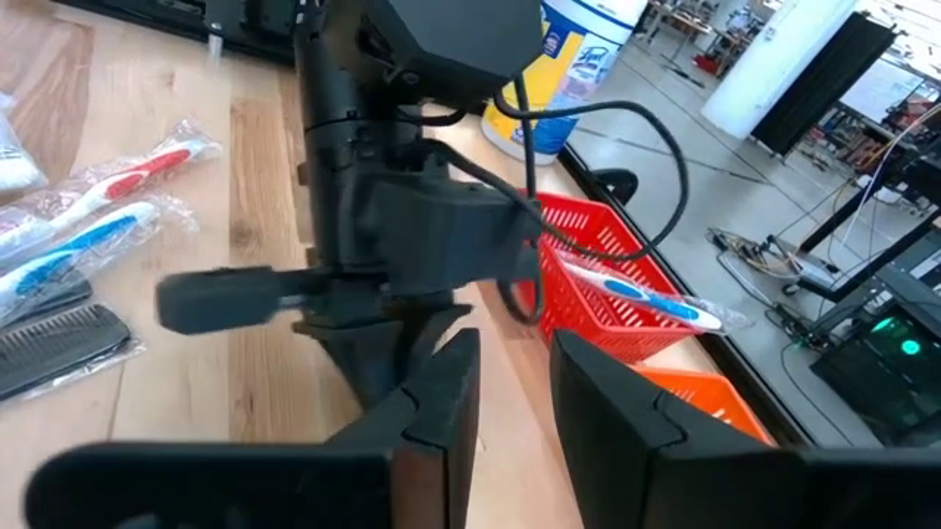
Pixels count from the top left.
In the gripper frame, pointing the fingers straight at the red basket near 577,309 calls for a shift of 2.4 in to the right and 3.4 in down.
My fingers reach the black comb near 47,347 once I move 7.8 in to the left, 2.0 in down and 3.4 in forward.
